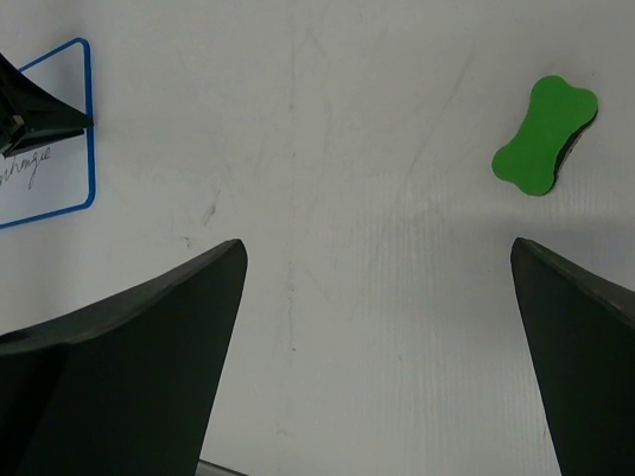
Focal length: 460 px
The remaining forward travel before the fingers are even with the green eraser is 13.8 centimeters.
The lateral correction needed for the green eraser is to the right.
